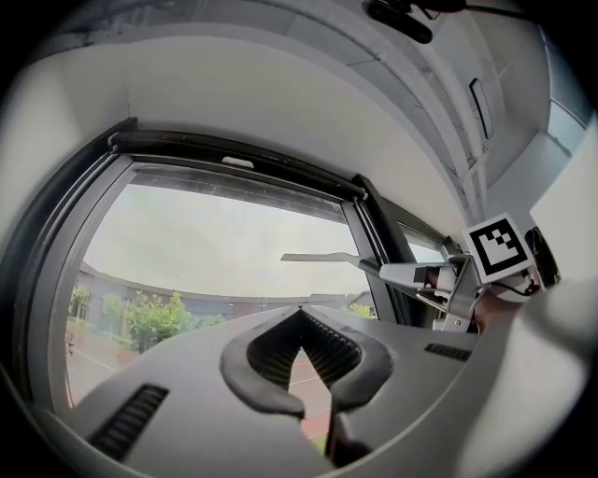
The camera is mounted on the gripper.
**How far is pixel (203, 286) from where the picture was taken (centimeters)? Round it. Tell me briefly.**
That's 24 cm.

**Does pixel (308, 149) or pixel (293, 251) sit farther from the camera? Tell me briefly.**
Pixel (308, 149) is deeper.

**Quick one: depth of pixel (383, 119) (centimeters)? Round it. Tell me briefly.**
34 cm or so.

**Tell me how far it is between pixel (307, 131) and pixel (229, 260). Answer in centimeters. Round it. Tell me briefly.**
I get 43 cm.

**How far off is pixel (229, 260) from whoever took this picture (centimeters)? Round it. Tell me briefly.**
Roughly 29 cm.

